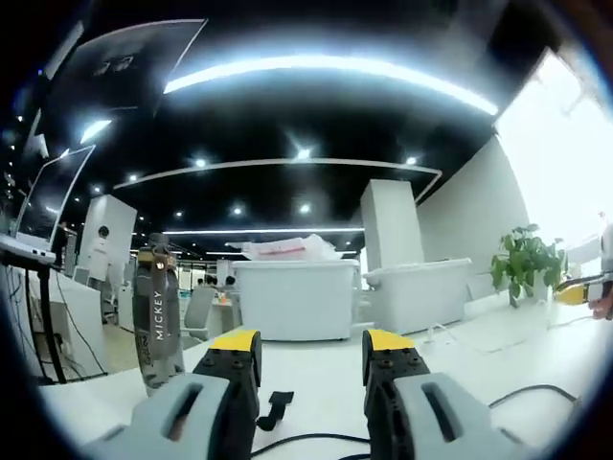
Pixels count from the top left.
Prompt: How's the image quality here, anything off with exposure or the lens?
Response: It's a bit soft with fisheye distortion, and the bright area at the right is blown out.

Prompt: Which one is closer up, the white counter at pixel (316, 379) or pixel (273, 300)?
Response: the white counter at pixel (316, 379)

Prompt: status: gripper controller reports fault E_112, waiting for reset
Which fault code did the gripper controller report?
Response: E_112

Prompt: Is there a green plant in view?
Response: Yes, there's a leafy green plant on the right side.

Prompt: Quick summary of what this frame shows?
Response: A wide-angle view across a white tabletop in an office, with black and yellow-tipped gripper fingers in front, a dark patterned bottle on the left, white bins in the middle and a leafy plant on the right.

